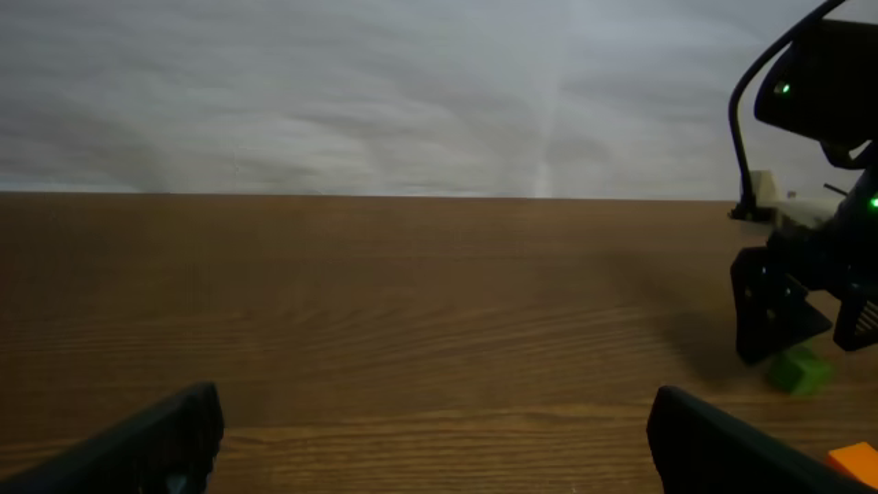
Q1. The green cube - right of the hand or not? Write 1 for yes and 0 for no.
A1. 1

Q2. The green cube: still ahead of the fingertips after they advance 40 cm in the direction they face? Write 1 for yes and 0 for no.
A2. 0

